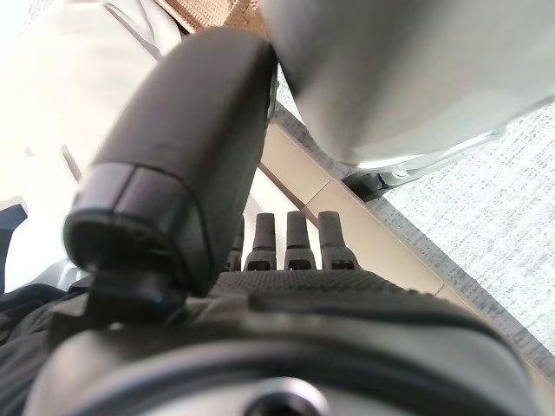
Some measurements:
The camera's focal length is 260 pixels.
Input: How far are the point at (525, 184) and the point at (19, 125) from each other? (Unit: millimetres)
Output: 929
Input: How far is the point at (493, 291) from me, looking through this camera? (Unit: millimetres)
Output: 550
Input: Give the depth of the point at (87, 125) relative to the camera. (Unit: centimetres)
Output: 40.7
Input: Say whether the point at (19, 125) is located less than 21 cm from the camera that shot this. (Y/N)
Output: N.
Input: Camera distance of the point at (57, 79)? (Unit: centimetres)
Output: 43.3
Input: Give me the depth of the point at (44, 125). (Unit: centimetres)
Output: 41.2
